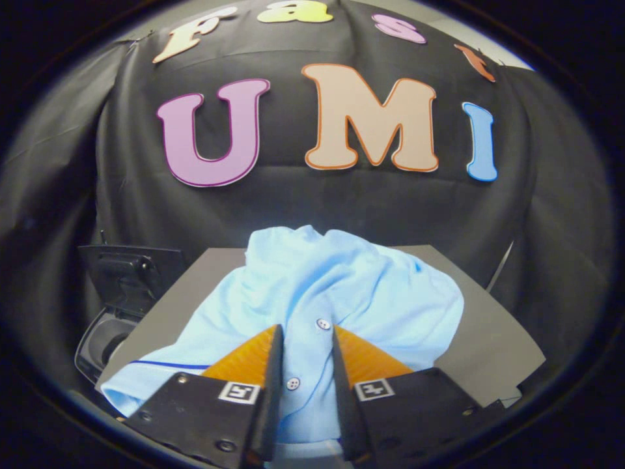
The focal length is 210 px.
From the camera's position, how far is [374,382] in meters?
0.065

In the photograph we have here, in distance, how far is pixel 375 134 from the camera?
0.388 metres

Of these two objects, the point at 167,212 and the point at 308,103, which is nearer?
the point at 308,103

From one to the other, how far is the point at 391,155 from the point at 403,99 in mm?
165

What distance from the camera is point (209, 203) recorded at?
19.26 inches

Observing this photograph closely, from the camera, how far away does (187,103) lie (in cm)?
35.6

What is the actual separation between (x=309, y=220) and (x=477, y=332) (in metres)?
0.421

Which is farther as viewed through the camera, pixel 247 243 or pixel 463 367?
pixel 247 243

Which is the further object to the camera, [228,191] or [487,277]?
[487,277]

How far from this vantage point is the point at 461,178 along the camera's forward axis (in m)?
0.435

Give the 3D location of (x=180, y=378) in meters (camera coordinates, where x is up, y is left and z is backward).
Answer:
(-0.070, 0.057, -0.056)

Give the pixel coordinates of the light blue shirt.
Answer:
(336, 287)

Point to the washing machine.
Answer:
[104,342]

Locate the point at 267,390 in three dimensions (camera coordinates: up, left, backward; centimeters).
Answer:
(-7.5, 1.9, -6.5)

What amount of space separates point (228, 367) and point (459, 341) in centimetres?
17.6

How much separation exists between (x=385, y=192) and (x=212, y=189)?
1.340 feet

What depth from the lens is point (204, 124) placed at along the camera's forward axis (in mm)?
393

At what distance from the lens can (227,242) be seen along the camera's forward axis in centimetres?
53.4

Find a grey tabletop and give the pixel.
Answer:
[491,338]

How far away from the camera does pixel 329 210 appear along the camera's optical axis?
47.9cm
